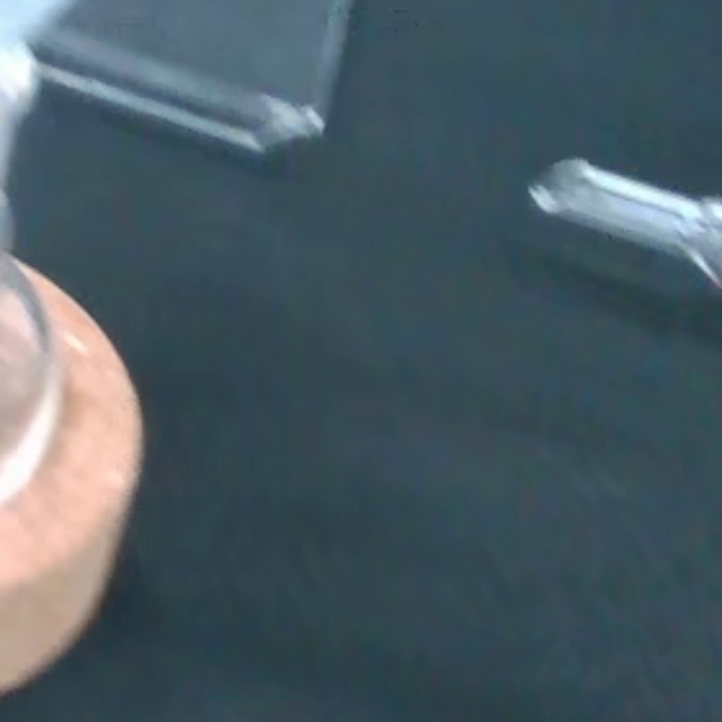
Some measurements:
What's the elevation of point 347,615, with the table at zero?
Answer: 0.0 inches
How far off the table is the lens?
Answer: 8.3 inches
